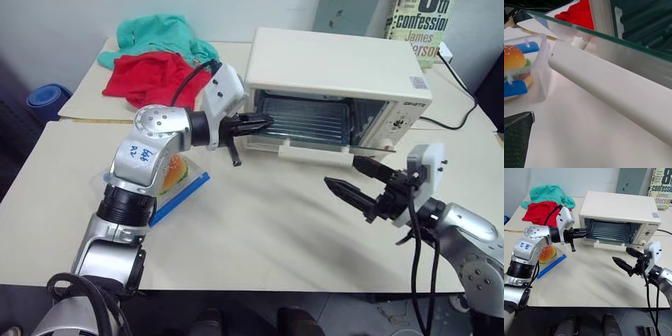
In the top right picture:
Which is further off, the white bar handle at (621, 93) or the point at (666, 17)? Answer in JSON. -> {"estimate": "point at (666, 17)"}
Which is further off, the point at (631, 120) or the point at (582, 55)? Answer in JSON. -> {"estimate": "point at (582, 55)"}
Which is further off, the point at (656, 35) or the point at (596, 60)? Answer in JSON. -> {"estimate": "point at (656, 35)"}
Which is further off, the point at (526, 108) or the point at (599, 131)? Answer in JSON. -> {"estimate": "point at (526, 108)"}
